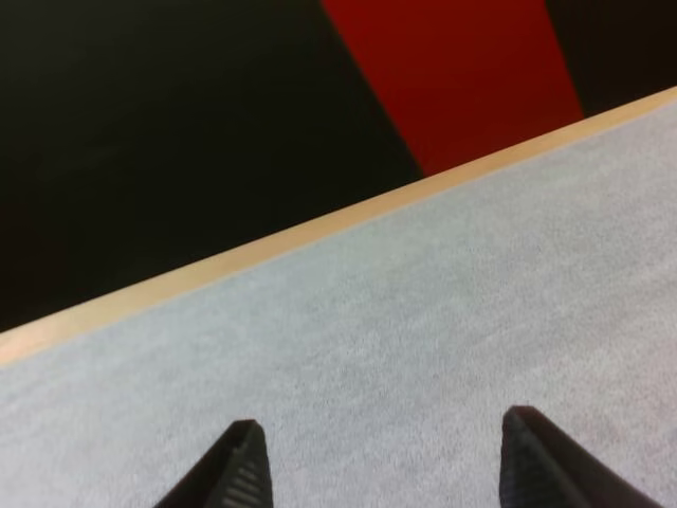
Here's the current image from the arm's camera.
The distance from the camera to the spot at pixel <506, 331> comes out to 541 millimeters.
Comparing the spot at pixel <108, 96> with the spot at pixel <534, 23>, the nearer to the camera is the spot at pixel <108, 96>.
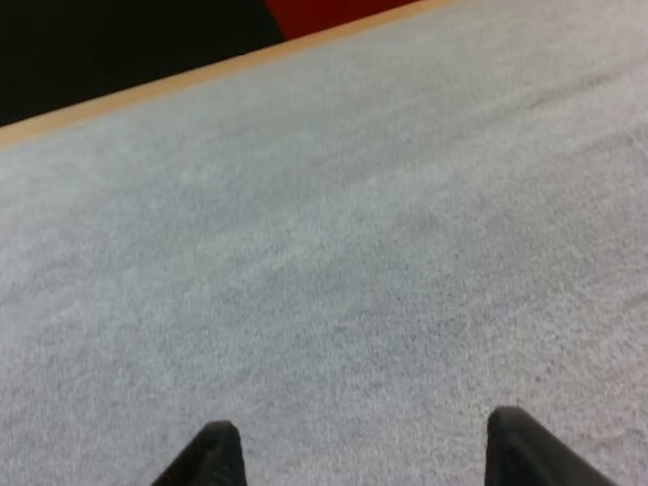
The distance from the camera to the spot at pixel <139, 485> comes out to 363 millimeters.
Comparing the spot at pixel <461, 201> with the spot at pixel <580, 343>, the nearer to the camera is the spot at pixel <580, 343>.
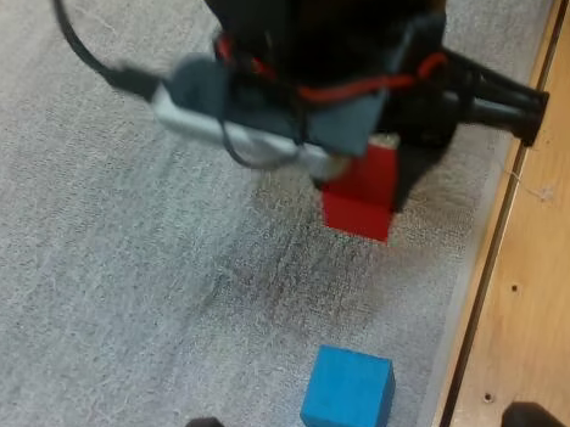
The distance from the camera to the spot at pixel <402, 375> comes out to 418 millimeters.
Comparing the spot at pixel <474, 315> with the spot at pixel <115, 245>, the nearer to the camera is the spot at pixel <474, 315>.
